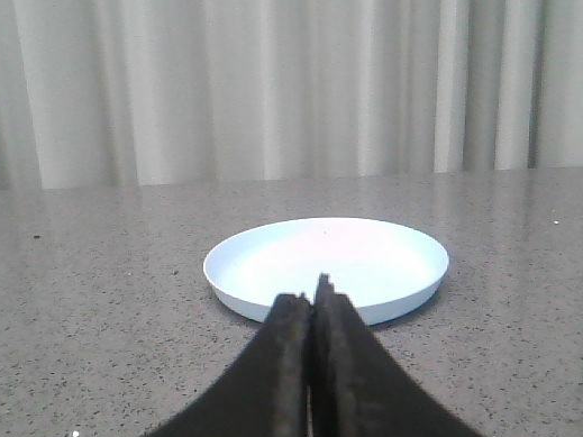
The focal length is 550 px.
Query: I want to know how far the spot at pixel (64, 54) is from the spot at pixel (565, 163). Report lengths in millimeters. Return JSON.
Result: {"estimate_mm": 703}
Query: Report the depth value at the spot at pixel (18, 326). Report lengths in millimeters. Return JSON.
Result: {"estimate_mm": 385}
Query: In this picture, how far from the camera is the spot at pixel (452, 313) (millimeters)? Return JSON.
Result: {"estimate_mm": 368}
